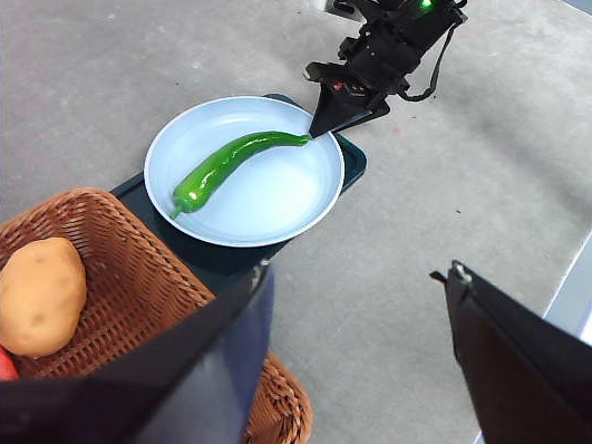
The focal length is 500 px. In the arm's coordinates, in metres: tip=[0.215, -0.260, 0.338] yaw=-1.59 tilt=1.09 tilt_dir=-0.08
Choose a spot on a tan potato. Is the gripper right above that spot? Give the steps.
Tan potato: pixel (42, 279)
Where the gripper would land: below the picture
Offset right in the picture ~ -0.208 m
Offset up in the picture ~ 0.126 m
Picture right, in the arm's axes = (cos(yaw), sin(yaw)) = (cos(-1.59), sin(-1.59)) = (-0.019, -1.000)
Picture up, in the arm's axes = (-sin(yaw), cos(yaw)) = (1.000, -0.019)
Move = offset right * picture right + offset up * picture up = -0.208 * (-0.019, -1.000) + 0.126 * (1.000, -0.019) = (0.130, 0.206) m
Goal = tip + move = (0.215, -0.260) + (0.130, 0.206) = (0.345, -0.054) m
Length of the move = sqrt(0.130**2 + 0.206**2) = 0.244 m
Lined up (within 0.02 m)? 0.244 >= 0.02, so no
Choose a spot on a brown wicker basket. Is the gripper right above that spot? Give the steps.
Brown wicker basket: pixel (144, 290)
Where the gripper would land: below the picture
Offset right in the picture ~ -0.150 m
Offset up in the picture ~ 0.146 m
Picture right, in the arm's axes = (cos(yaw), sin(yaw)) = (cos(-1.59), sin(-1.59)) = (-0.019, -1.000)
Picture up, in the arm's axes = (-sin(yaw), cos(yaw)) = (1.000, -0.019)
Move = offset right * picture right + offset up * picture up = -0.150 * (-0.019, -1.000) + 0.146 * (1.000, -0.019) = (0.149, 0.147) m
Goal = tip + move = (0.215, -0.260) + (0.149, 0.147) = (0.364, -0.113) m
Length of the move = sqrt(0.149**2 + 0.147**2) = 0.209 m
Lined up (within 0.02 m)? 0.209 >= 0.02, so no
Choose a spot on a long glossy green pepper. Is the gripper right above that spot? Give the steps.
Long glossy green pepper: pixel (193, 192)
Where the gripper would land: below the picture
Offset right in the picture ~ -0.133 m
Offset up in the picture ~ 0.252 m
Picture right, in the arm's axes = (cos(yaw), sin(yaw)) = (cos(-1.59), sin(-1.59)) = (-0.019, -1.000)
Picture up, in the arm's axes = (-sin(yaw), cos(yaw)) = (1.000, -0.019)
Move = offset right * picture right + offset up * picture up = -0.133 * (-0.019, -1.000) + 0.252 * (1.000, -0.019) = (0.255, 0.128) m
Goal = tip + move = (0.215, -0.260) + (0.255, 0.128) = (0.470, -0.132) m
Length of the move = sqrt(0.255**2 + 0.128**2) = 0.285 m
Lined up (within 0.02 m)? 0.285 >= 0.02, so no
